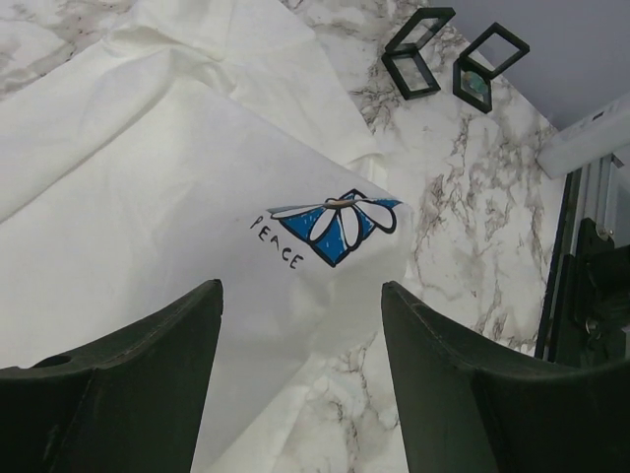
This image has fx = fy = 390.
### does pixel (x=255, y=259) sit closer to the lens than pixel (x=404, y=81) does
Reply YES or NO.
YES.

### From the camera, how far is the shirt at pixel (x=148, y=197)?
31.2 cm.

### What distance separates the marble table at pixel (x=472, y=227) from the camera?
48.5 cm.

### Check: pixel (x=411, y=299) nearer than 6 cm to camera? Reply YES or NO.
NO.

